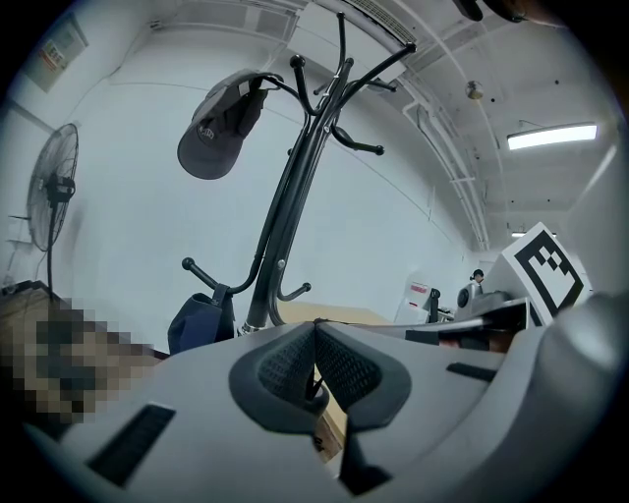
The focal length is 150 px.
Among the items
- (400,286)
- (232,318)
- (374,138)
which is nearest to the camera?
(232,318)

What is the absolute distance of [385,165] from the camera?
1.479 metres

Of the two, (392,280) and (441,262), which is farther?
(441,262)

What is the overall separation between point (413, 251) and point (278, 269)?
83.81 inches

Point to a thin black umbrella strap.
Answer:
(315, 387)

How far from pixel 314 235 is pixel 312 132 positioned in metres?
0.942

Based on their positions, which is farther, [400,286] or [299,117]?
[400,286]

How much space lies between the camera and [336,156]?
47.30 inches

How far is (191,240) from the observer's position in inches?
30.64

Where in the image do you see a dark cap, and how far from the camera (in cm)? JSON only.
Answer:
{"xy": [220, 124], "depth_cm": 23.5}

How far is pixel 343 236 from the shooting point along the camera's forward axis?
128.4 centimetres

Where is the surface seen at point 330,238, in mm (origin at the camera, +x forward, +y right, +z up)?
(1227, 138, 107)

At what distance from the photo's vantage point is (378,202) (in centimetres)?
145.4

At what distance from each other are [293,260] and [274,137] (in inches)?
38.20

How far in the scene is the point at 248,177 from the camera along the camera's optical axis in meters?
0.905

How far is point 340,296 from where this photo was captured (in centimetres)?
132.2

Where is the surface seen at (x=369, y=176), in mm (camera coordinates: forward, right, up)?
(1375, 560, 764)

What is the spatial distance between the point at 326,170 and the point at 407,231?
128.9 cm

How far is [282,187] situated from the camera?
0.223 meters
